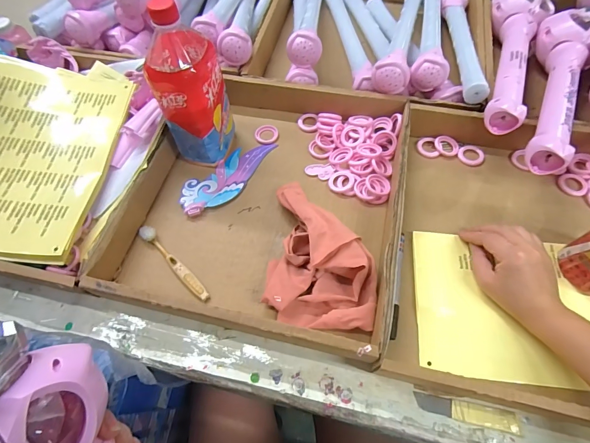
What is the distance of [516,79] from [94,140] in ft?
1.997

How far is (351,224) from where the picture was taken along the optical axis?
476 mm

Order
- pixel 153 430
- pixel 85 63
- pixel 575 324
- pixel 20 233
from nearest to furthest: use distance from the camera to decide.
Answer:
pixel 575 324
pixel 20 233
pixel 153 430
pixel 85 63

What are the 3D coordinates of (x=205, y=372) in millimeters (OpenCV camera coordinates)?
(-102, 171, 393)

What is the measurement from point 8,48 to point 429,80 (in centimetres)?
72.4

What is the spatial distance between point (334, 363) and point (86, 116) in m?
0.494

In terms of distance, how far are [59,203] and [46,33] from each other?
1.122ft

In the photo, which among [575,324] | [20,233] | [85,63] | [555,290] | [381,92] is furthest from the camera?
[85,63]

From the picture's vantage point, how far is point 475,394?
32.6cm

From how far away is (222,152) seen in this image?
20.51 inches

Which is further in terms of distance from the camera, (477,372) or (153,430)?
(153,430)

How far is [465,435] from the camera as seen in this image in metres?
0.358

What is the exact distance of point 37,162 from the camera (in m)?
0.475

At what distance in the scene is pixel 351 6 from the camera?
0.678m

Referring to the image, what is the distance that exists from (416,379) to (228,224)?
0.298m

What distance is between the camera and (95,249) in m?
0.418

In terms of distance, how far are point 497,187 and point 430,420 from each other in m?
0.324

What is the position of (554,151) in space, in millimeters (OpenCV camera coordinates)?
(304, -82, 404)

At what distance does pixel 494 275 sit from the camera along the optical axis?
39.5cm

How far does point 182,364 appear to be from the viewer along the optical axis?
1.307 ft

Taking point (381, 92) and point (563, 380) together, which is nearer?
point (563, 380)

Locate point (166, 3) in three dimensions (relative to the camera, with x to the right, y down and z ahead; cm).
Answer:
(-13.7, -23.2, 36.8)

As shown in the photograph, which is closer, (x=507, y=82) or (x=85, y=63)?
(x=507, y=82)
